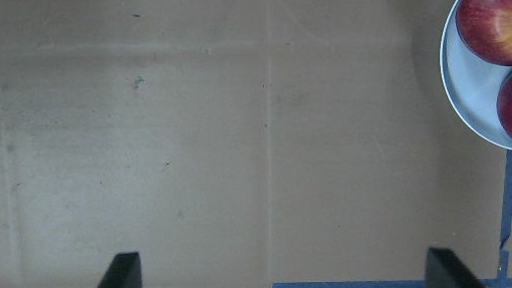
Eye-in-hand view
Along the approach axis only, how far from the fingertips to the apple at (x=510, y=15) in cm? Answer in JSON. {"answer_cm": 20.8}
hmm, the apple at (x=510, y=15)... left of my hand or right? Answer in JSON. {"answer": "right"}
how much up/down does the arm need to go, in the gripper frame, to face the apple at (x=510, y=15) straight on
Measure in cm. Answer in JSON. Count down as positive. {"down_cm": -9.8}
